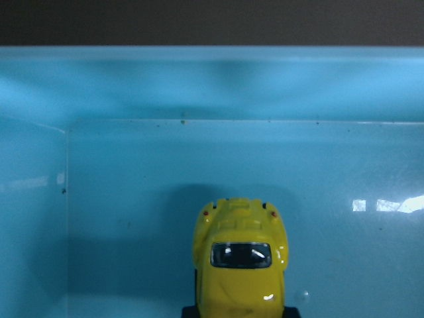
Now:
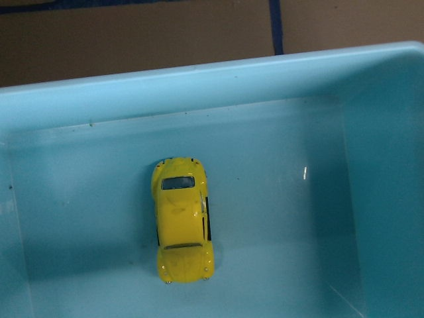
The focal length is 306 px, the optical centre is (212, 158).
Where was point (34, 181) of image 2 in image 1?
[95, 188]
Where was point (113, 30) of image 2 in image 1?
out of view
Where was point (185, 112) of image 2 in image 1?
[316, 122]
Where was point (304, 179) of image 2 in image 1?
out of view
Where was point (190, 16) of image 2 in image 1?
out of view
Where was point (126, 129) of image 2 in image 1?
[230, 134]
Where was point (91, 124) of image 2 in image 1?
[183, 121]
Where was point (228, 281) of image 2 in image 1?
out of view
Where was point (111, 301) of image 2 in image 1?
out of view
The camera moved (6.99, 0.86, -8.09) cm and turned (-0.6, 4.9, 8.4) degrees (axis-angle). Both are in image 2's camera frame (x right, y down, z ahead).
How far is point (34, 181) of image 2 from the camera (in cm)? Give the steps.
Same point in image 1: (95, 188)
Lens distortion: small
Without the rotation = (95, 188) rotated by (0.6, -4.9, -8.4) degrees = (70, 205)
Shift in x = 70 - 34 = 36 px
Pixels from centre = 70 - 212 = -142 px
Depth = (focal length × move right - pixels from centre × move ahead) / shift = (306 × 6.99 - (-142) × (-8.09)) / 36 = (2138.94 - 1148.78) / 36 = 990.16 / 36 = 27.5 cm
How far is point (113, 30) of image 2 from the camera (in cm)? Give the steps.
Same point in image 1: out of view, so can't triangulate
Depth by eye ≈ 27.5 cm
